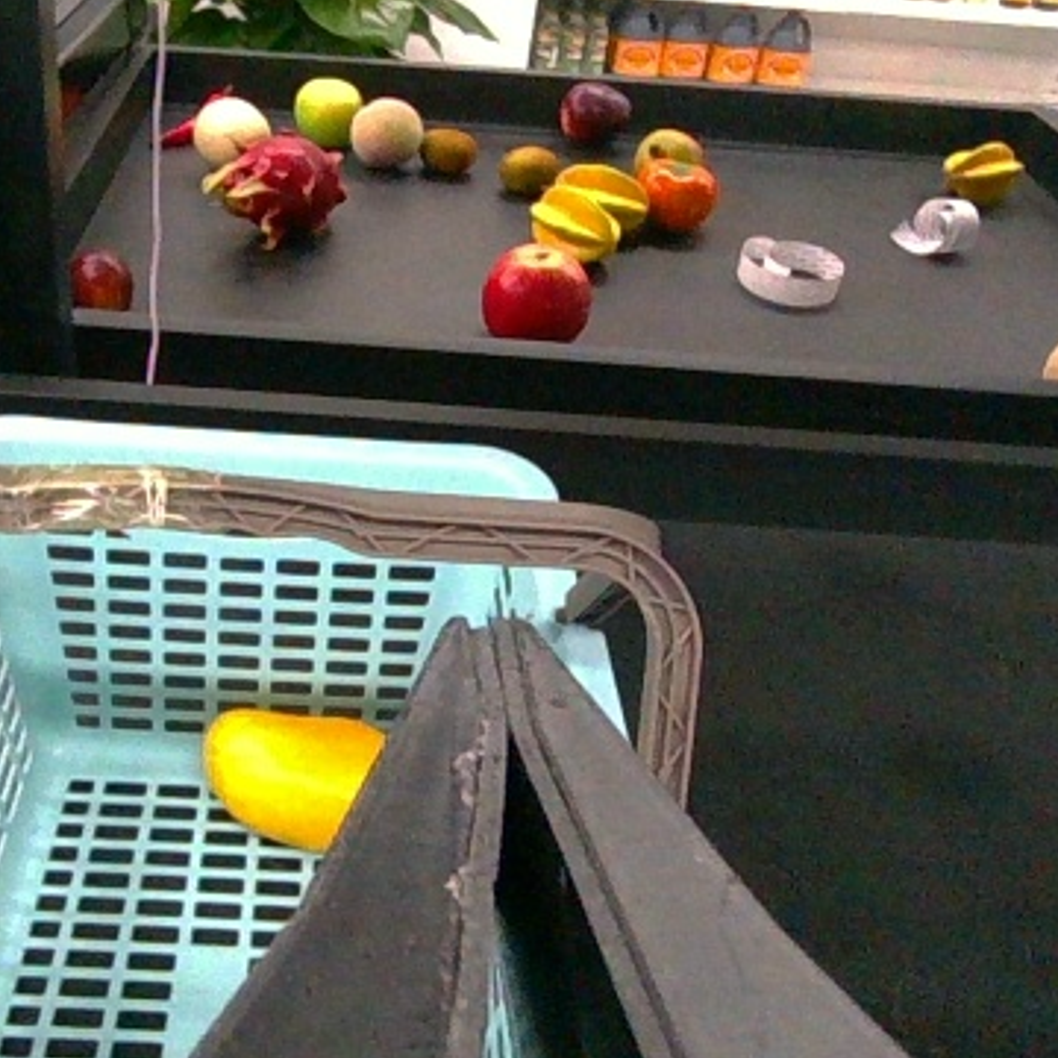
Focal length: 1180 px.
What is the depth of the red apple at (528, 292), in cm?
102.8
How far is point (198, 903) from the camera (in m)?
0.559
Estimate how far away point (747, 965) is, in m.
0.063
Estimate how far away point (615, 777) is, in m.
0.077
